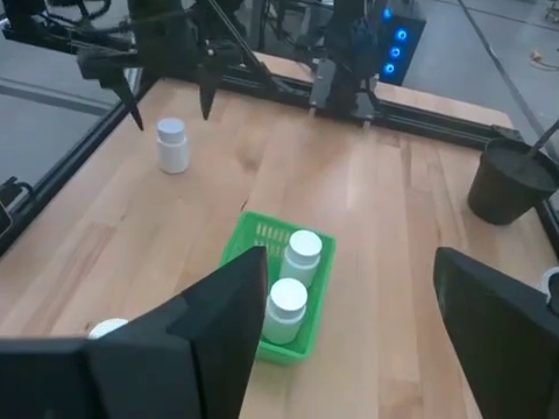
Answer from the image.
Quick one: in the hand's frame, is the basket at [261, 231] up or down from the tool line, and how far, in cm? 13.1 down
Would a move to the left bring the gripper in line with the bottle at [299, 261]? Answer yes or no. yes
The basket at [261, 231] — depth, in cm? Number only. 45.9
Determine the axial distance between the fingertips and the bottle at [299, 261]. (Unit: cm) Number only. 26.8
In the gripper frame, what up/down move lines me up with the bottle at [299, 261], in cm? 14.2 down
